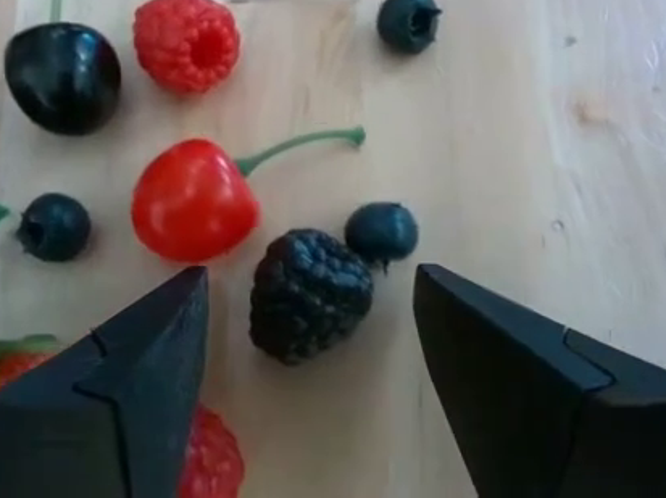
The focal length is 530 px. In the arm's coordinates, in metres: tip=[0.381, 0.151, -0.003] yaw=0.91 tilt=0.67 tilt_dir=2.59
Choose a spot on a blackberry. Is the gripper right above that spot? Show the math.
Blackberry: pixel (310, 294)
Going straight down, the gripper lands at: (323, 295)
Offset right in the picture ≈ -0.002 m
Offset up in the picture ≈ 0.000 m
Picture right, in the arm's axes = (cos(yaw), sin(yaw)) = (cos(0.91), sin(0.91)) = (0.614, 0.790)
Picture up, in the arm's axes = (-sin(yaw), cos(yaw)) = (-0.790, 0.614)
Move = offset right × picture right + offset up × picture up = -0.002 × (0.614, 0.790) + 0.000 × (-0.790, 0.614) = (-0.001, -0.002) m
Goal = tip + move = (0.381, 0.151) + (-0.001, -0.002) = (0.380, 0.149) m
Length of the move = √((-0.001)² + (-0.002)²) = 0.002 m
Lined up (within 0.02 m)? 0.002 < 0.02, so yes
